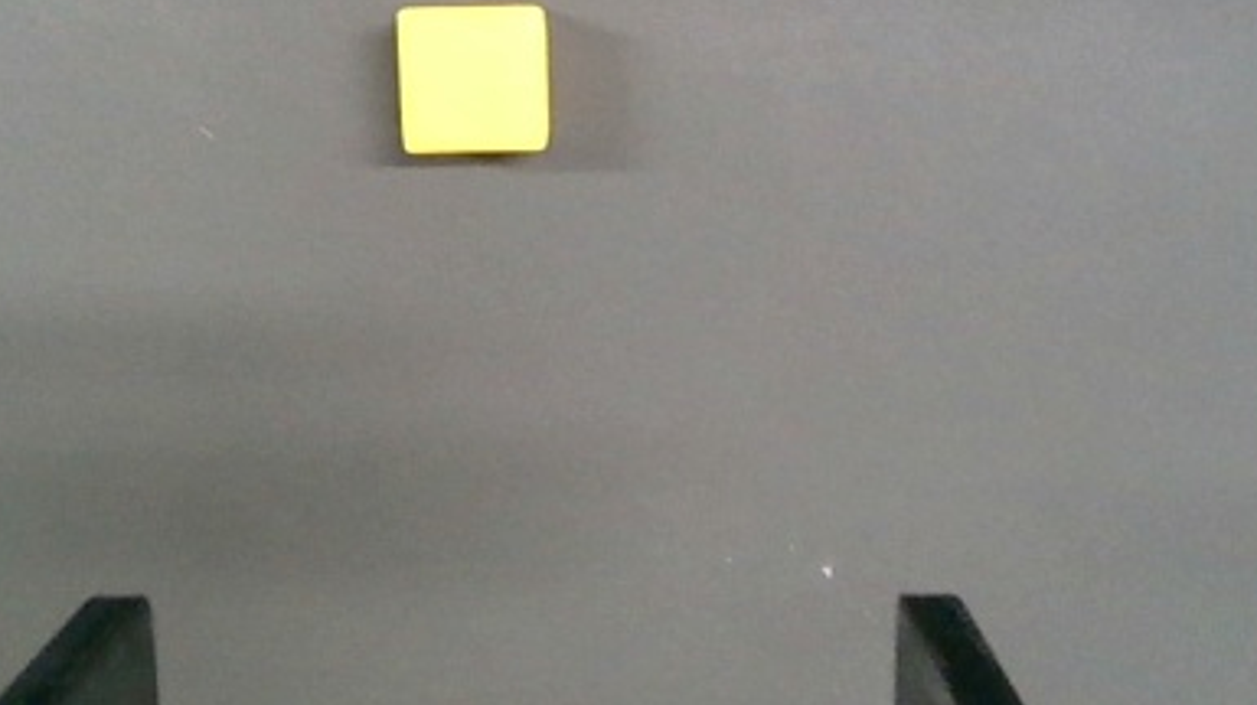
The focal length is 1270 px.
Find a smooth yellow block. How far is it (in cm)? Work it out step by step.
Position in the image: (478, 99)
Endpoints: (401, 82), (548, 77)
Apparent span = √((548 − 401)² + (82 − 77)²) = 147 px
Physical span ≈ 5.0 cm
Depth = focal length × physical span ÷ apparent span = 1270 × 5.0 ÷ 147 = 43.2 cm
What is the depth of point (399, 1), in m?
0.48
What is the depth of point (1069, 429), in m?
0.51
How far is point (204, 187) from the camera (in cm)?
48.7
